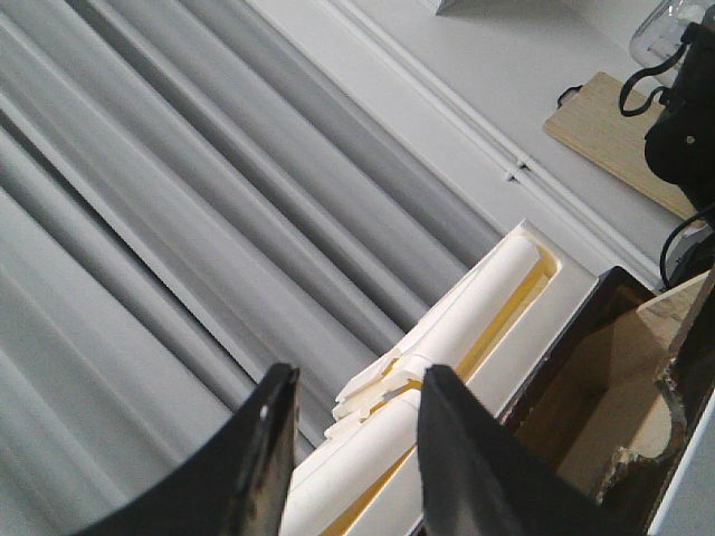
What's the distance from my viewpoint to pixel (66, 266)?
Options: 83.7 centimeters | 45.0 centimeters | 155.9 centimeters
83.7 centimeters
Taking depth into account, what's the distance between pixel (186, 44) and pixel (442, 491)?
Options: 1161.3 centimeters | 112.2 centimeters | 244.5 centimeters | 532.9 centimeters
112.2 centimeters
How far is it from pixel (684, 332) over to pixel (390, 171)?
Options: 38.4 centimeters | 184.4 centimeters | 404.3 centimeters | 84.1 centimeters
84.1 centimeters
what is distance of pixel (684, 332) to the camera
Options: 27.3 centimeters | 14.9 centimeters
27.3 centimeters
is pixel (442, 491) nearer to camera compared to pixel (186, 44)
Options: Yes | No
Yes
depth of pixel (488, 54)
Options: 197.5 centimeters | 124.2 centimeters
124.2 centimeters
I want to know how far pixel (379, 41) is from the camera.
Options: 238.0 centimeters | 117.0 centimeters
117.0 centimeters
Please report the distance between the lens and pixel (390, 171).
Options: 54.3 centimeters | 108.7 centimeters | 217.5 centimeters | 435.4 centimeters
108.7 centimeters
